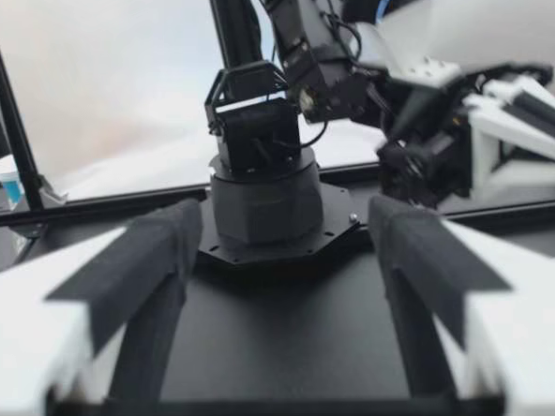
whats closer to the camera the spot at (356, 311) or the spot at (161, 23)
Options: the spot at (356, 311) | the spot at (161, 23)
the spot at (356, 311)
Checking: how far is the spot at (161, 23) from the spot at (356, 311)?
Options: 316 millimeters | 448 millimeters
448 millimeters
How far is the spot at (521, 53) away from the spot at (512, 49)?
15 millimeters
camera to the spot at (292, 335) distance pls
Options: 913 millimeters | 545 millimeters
545 millimeters
